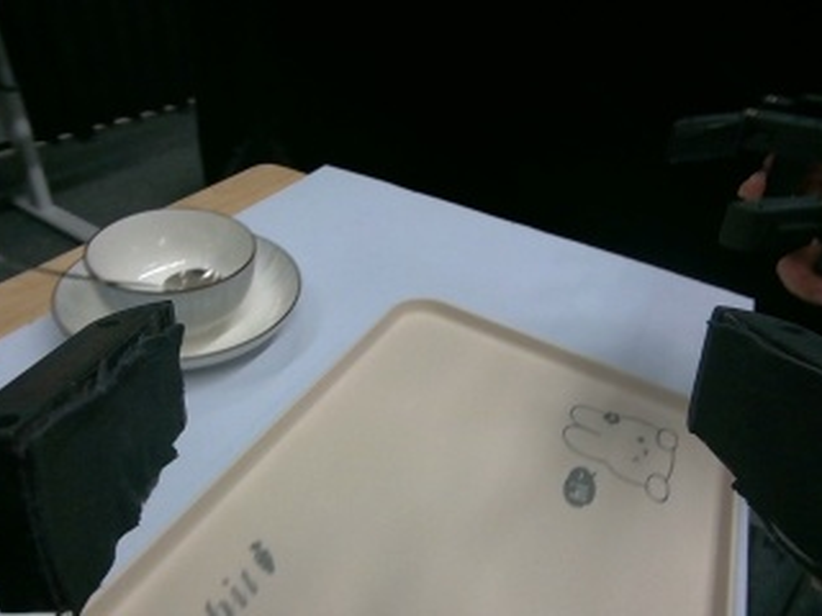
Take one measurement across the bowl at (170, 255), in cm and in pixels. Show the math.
Physical span: about 11.8 cm
Opposite edges: (89, 242), (251, 282)
Span in the image = sqrt((251 - 89)^2 + (282 - 242)^2) = 167 px
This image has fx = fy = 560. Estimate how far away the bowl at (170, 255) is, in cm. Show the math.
Depth = focal length * physical span / span in the image = 560 * 11.8 / 167 = 39.6 cm
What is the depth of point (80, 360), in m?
0.073
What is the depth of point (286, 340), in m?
0.434
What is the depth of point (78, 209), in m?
1.844
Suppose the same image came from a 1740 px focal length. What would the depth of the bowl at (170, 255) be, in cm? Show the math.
Depth = focal length * physical span / span in the image = 1740 * 11.8 / 167 = 122.9 cm
